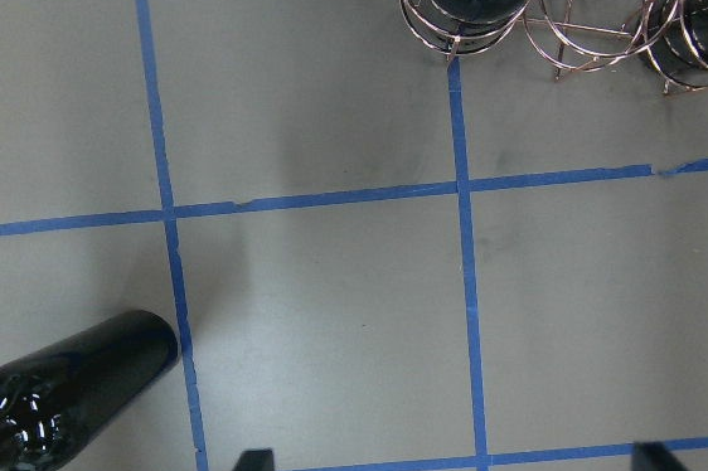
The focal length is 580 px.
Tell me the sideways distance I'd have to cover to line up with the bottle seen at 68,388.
Left 0.215 m
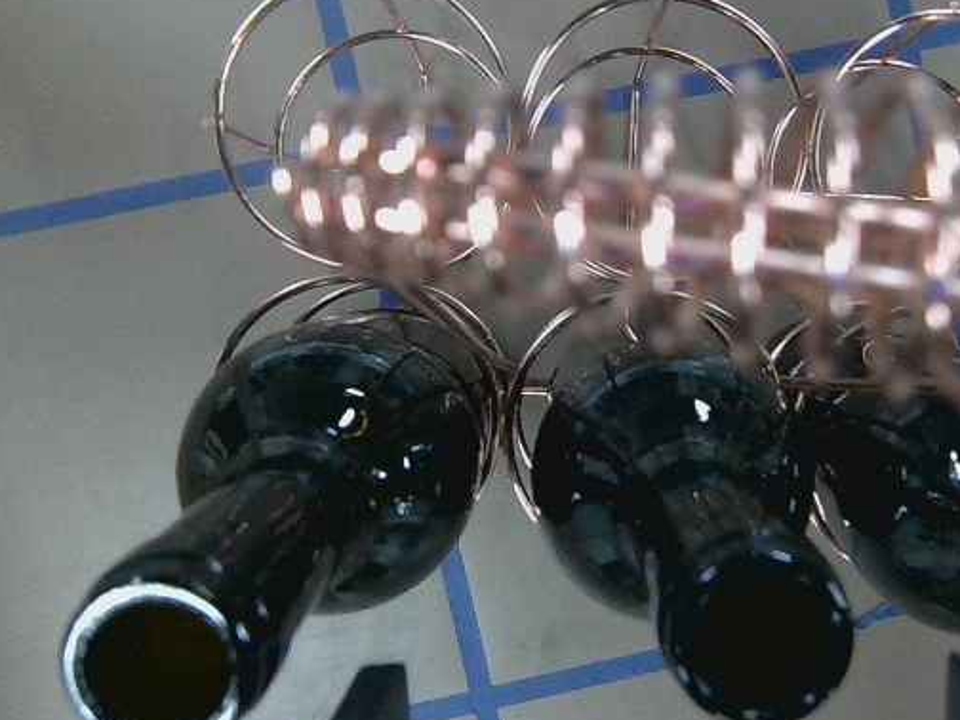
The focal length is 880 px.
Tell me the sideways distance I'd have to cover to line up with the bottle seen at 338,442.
Left 0.068 m
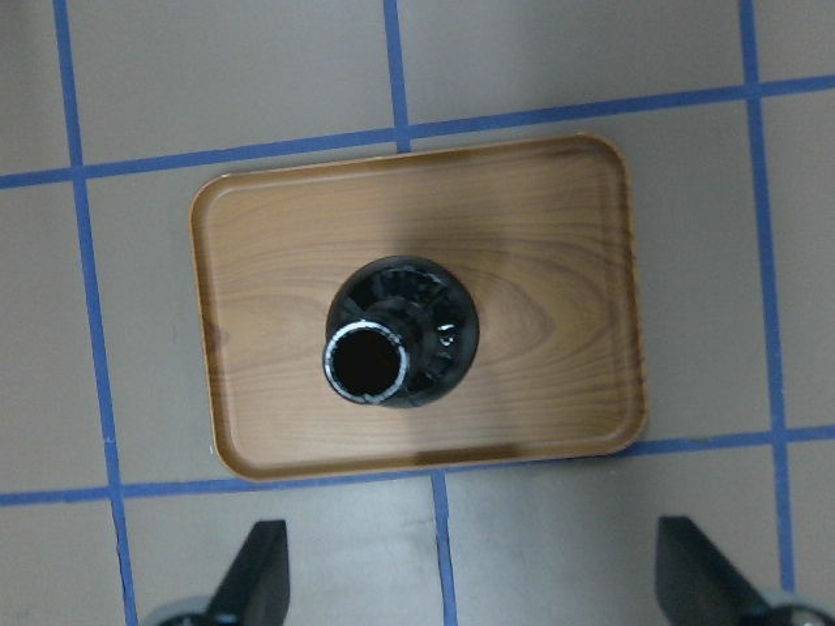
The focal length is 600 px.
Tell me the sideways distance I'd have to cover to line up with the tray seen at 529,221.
Right 0.064 m
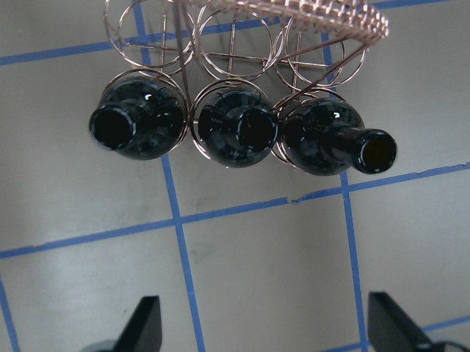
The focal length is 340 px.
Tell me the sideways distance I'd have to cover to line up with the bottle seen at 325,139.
Right 0.059 m
